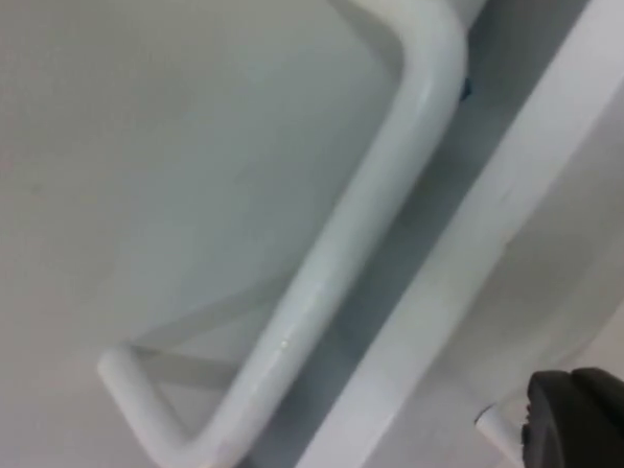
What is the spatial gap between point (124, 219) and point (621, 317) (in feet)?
0.469

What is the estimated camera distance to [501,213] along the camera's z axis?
3.75 inches

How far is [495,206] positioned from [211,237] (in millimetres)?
44

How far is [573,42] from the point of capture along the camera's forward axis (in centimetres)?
9.1

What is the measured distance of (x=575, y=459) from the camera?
86 millimetres

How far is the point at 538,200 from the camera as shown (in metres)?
0.092

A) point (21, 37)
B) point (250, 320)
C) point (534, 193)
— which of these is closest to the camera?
point (21, 37)

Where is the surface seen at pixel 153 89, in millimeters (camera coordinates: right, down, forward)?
(-20, -18, 82)

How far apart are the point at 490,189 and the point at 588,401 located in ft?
0.123

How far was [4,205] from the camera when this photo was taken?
0.262 feet

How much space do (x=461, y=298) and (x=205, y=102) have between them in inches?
1.88

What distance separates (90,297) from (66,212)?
0.015 m

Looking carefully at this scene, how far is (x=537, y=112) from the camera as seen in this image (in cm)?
9.3

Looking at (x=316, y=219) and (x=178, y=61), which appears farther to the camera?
(x=316, y=219)

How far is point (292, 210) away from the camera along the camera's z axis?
0.108 m

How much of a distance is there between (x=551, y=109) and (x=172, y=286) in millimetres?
63

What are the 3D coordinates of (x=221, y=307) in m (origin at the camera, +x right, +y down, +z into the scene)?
(-0.016, 0.013, 0.111)

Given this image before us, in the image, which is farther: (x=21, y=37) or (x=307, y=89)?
(x=307, y=89)

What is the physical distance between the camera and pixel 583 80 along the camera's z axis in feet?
0.294

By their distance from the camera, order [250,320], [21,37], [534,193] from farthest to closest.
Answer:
1. [250,320]
2. [534,193]
3. [21,37]

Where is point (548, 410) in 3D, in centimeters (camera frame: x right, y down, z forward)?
(3.8, 2.8, 10.3)

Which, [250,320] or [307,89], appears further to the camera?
[250,320]

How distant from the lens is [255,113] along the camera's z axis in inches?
3.68
